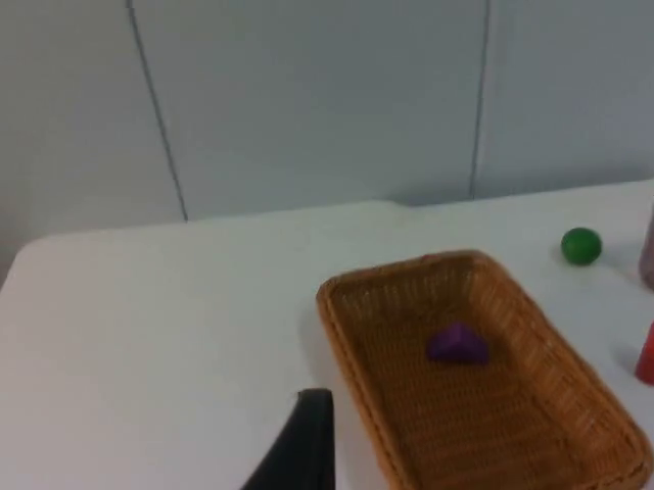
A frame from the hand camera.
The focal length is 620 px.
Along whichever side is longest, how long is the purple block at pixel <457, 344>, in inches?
approx. 2.2 inches

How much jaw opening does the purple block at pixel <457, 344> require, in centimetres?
approx. 3.8 centimetres

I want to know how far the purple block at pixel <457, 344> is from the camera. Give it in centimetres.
approx. 60.7 centimetres

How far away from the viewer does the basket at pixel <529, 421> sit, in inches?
approx. 22.1 inches

